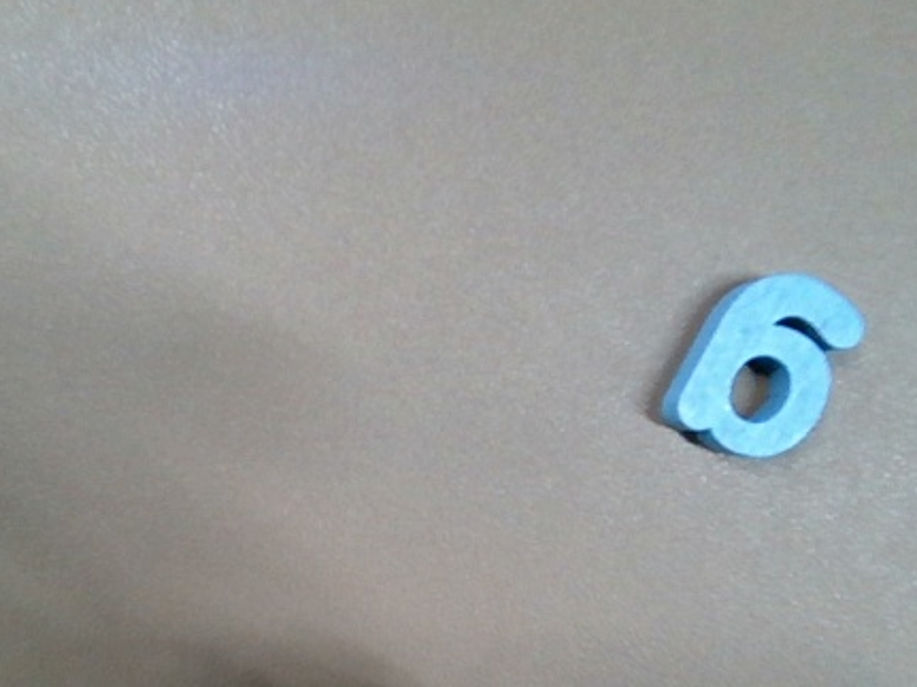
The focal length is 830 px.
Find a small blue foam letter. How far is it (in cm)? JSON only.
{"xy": [773, 326], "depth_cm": 14.3}
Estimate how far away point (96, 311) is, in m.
0.153
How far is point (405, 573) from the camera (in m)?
0.156
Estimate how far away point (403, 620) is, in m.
0.157
